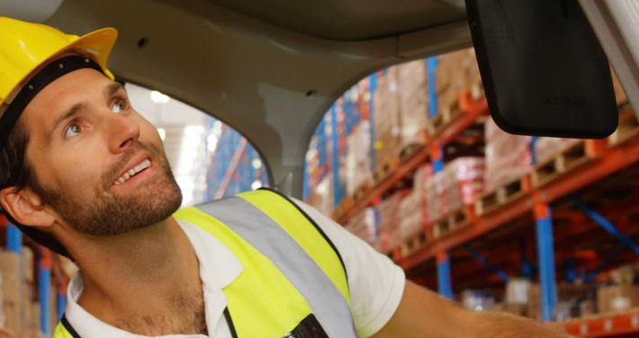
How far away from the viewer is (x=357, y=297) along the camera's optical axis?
208cm

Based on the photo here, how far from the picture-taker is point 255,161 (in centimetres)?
2107

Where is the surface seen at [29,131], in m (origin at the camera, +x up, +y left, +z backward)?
(0.07, 0.55, -1.89)

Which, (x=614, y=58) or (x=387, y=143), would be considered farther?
(x=387, y=143)

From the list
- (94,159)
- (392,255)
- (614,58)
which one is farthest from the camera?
(392,255)

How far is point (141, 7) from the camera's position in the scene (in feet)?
7.15

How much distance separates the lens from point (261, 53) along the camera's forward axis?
248 cm

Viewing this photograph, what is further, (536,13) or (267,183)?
(267,183)

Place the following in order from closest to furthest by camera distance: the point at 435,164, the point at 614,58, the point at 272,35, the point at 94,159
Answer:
the point at 614,58 < the point at 94,159 < the point at 272,35 < the point at 435,164

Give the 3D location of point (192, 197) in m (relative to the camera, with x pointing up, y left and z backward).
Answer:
(-0.95, 4.30, -33.98)

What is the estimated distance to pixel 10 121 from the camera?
1.87 metres

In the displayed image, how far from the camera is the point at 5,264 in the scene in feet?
23.3

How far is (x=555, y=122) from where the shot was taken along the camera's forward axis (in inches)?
49.7

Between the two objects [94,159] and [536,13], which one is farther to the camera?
[94,159]

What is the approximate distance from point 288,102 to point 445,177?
5525 mm

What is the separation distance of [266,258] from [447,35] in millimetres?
783

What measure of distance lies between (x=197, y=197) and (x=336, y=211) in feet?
71.8

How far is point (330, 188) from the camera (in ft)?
41.1

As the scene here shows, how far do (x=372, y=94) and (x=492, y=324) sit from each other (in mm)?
8413

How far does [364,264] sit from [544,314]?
470 cm

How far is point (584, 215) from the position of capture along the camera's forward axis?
7987mm

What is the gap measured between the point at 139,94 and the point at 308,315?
23417mm

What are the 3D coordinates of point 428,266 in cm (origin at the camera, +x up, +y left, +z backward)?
(-104, -116, -1072)
